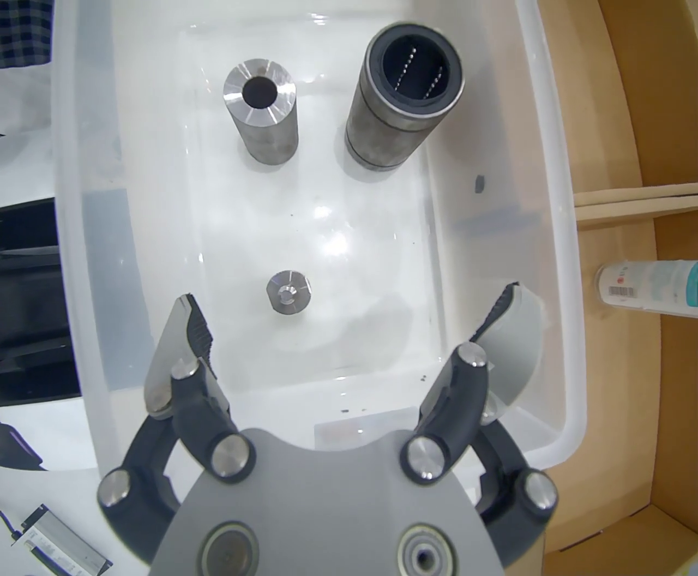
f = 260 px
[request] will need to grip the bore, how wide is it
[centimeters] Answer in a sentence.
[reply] I'd put it at 1.8 centimetres.
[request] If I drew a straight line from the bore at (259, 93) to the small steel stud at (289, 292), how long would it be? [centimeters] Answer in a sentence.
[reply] They're about 10.9 centimetres apart.
